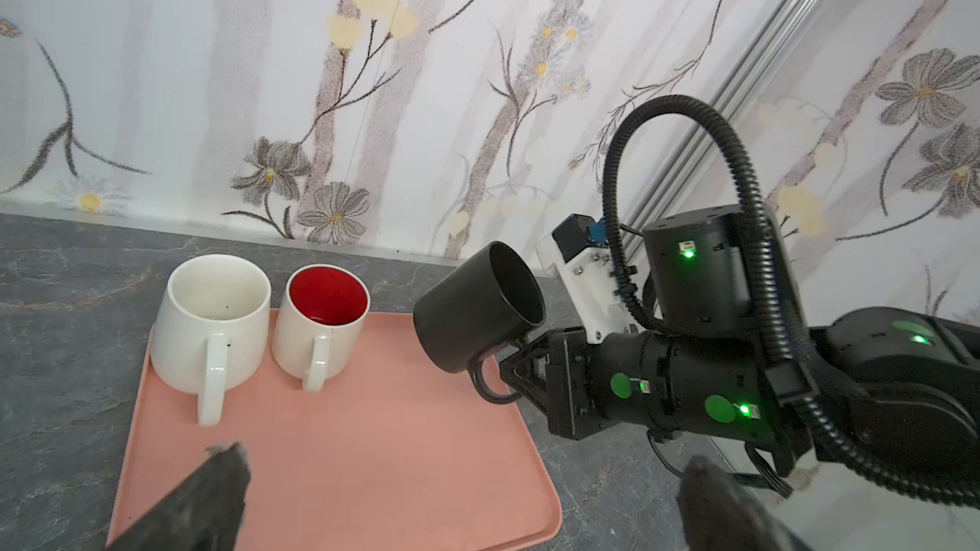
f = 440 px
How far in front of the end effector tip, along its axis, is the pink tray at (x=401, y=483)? Roughly 20.1 cm.
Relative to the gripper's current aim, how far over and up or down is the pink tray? Left 5.3 cm, down 29.5 cm.
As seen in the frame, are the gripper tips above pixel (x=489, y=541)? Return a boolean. True.
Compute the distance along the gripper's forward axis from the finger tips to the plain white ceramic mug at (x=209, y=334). Roughly 21.8 cm.
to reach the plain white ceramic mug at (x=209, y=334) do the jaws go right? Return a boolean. False
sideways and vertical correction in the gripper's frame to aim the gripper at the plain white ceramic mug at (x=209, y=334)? Left 19.9 cm, down 14.3 cm.
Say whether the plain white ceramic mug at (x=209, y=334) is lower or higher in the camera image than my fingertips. Higher.
